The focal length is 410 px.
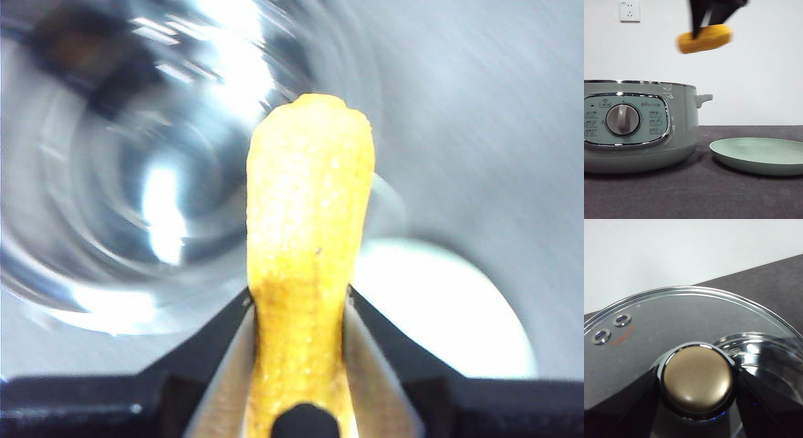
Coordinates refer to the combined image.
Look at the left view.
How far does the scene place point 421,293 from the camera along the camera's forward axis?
342 mm

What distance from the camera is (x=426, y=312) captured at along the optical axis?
0.342 metres

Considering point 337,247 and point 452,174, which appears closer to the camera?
point 337,247

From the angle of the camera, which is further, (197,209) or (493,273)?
(493,273)

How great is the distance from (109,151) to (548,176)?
1.184 feet

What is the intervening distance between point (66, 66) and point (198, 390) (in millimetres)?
271

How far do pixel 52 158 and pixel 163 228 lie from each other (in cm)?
8.7

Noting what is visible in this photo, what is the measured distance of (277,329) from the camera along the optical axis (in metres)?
0.112

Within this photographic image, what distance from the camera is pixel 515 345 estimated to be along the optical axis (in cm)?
32.9

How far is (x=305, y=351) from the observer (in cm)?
11.0

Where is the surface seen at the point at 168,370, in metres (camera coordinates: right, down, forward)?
(-0.025, 0.030, 0.080)

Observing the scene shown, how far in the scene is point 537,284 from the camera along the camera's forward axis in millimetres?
352

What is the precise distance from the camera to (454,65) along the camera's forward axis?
36.8 cm

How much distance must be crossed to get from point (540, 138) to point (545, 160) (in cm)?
2.1

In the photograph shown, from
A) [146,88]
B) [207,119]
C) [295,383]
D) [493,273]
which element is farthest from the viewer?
[493,273]

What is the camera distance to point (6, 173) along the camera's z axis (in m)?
0.244

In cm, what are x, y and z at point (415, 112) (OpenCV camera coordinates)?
(10.2, -9.3, 36.3)
